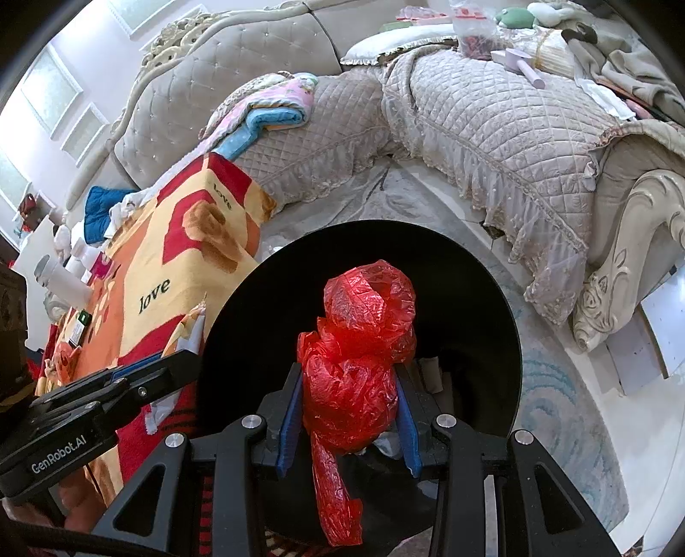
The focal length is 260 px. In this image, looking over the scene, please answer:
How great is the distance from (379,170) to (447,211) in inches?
15.30

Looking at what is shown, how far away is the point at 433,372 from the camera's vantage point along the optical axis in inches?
11.16

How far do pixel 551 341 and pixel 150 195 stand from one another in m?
1.663

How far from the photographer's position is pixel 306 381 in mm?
105

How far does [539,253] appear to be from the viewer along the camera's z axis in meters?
0.439

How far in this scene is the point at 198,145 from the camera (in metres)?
1.131

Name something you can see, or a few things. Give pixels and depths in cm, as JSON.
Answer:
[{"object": "red plastic bag", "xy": [359, 355], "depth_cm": 10.6}, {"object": "black bin", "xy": [480, 291], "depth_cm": 13.3}]

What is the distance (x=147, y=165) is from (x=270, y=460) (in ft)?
6.076

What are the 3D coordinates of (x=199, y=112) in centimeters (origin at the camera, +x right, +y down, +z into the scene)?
(-80.5, -106.4, 100.5)

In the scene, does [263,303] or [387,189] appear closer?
[263,303]

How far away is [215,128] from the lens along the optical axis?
80.9 centimetres

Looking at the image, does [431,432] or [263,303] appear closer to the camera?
[431,432]

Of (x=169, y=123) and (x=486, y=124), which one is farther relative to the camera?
(x=169, y=123)

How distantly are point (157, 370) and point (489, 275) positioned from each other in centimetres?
17.8

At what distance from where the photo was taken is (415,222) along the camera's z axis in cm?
78.6

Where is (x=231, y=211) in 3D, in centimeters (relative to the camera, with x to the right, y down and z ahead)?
(-19.2, -15.7, 40.0)

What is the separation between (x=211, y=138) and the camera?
2.571 ft

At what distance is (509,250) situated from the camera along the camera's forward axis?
0.614 metres
